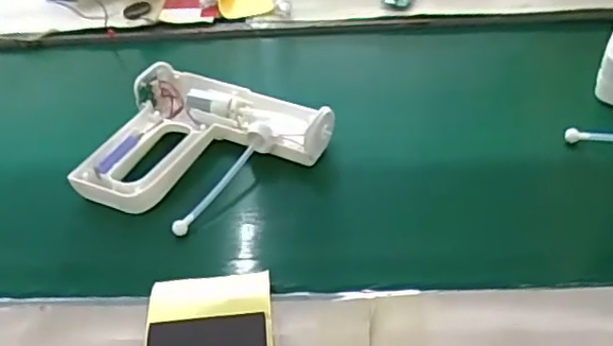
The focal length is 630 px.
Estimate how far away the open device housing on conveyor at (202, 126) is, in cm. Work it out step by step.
Edges: (67, 179), (334, 116)
True span ≈ 27.7 cm
Span in pixels = √((334 − 67)² + (179 − 116)²) = 274 px
Depth = focal length × true span / span in pixels = 630 × 27.7 / 274 = 63.7 cm
